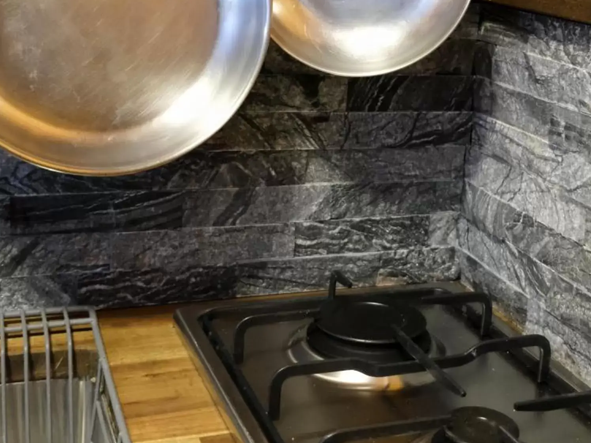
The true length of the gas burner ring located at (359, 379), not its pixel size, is 11.4 centimeters.
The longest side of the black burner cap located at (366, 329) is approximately 9.3 centimeters.
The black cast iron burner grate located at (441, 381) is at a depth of 97.6 centimeters.
